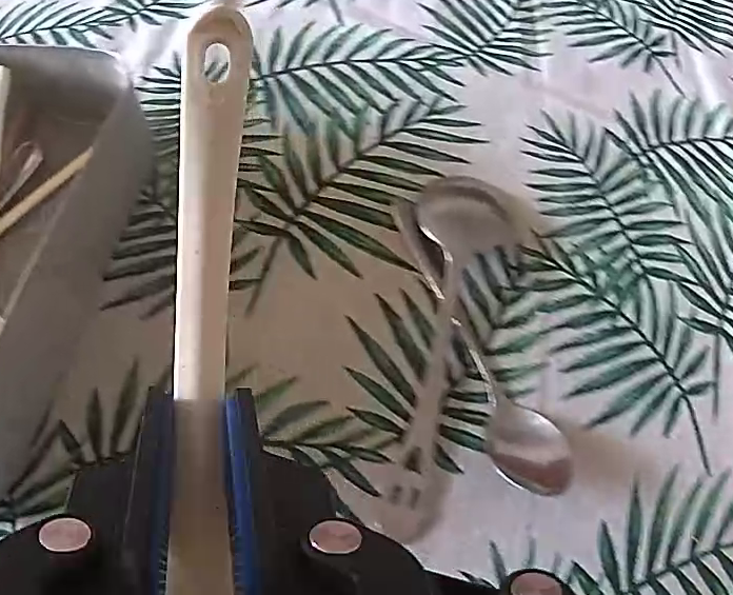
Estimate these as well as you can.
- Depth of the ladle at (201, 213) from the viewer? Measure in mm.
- 129 millimeters
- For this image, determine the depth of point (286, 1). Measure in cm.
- 35.8 centimeters
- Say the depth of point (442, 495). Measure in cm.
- 23.0 centimeters
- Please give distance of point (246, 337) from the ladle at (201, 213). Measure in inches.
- 5.2 inches
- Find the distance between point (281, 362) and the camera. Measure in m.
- 0.252 meters
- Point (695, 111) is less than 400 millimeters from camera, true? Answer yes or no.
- yes
